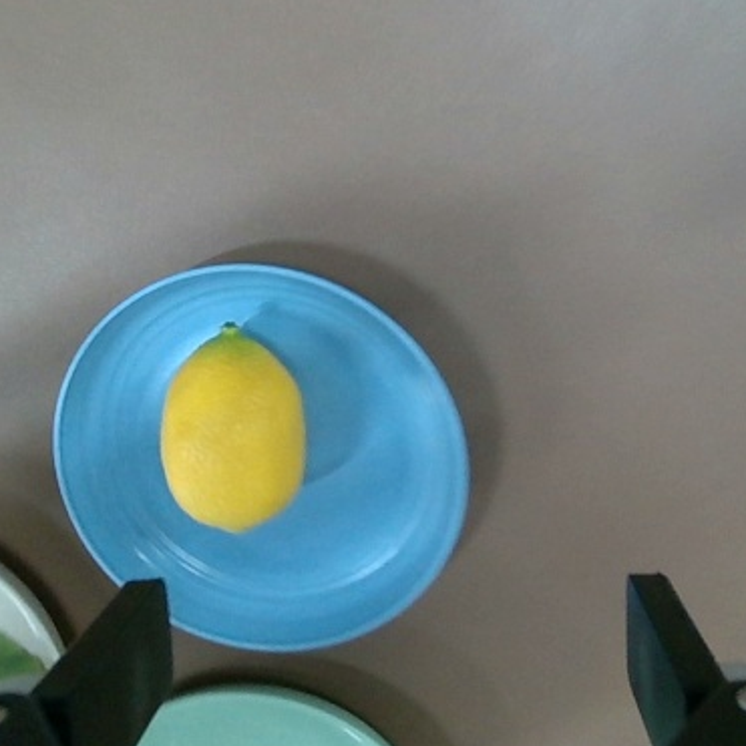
Query: What's the distance to the blue plate at <328, 572> from the camera position?
[A] 180 mm
[B] 394 mm
Result: [B] 394 mm
Query: What's the distance to the lemon from the camera position?
[A] 1124 mm
[B] 323 mm
[C] 602 mm
Result: [B] 323 mm
Query: How far do I shift left or right to line up with the lemon?
[A] 78 mm left
[B] 78 mm right
Result: [A] 78 mm left
